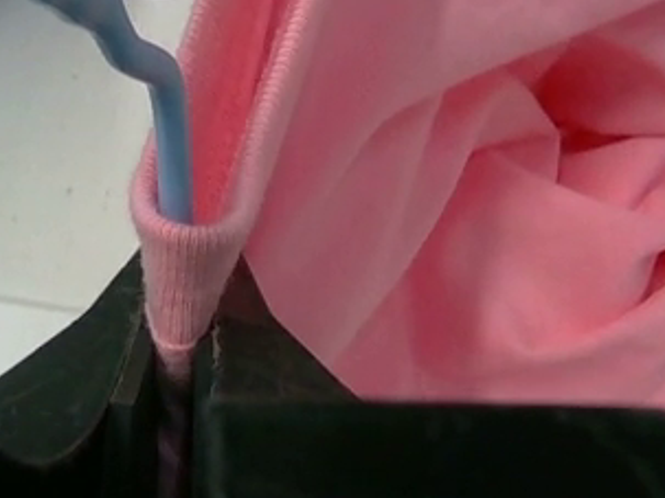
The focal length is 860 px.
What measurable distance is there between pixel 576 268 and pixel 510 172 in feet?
0.10

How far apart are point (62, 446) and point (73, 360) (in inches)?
1.08

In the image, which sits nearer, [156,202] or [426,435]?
[426,435]

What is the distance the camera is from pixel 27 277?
0.32m

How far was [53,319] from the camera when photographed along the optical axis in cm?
29.6

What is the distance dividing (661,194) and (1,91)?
0.805ft

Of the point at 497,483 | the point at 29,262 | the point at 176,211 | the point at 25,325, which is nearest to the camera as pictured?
the point at 497,483

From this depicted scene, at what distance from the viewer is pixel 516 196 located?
0.24 metres

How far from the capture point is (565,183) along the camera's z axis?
252 mm

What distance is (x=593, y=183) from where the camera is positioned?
250mm

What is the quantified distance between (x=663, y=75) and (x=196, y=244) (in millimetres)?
176

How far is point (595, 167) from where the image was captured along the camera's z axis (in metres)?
0.25

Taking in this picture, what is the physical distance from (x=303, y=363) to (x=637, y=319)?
0.17 meters

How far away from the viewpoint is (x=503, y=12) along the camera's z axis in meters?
0.19

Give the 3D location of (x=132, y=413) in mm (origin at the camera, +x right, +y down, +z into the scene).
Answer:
(-20, 17, 86)

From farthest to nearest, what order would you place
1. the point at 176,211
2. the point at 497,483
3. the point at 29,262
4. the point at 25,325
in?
the point at 29,262, the point at 25,325, the point at 176,211, the point at 497,483

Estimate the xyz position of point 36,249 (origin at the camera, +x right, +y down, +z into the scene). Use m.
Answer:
(-0.115, 0.000, 0.323)

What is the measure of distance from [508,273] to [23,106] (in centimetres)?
20.2

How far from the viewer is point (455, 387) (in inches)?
9.37

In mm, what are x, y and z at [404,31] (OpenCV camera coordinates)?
(15, -45, 177)

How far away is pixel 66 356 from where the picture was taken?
94 mm

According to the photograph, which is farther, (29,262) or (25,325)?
(29,262)

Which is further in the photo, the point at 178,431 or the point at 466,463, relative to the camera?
the point at 178,431
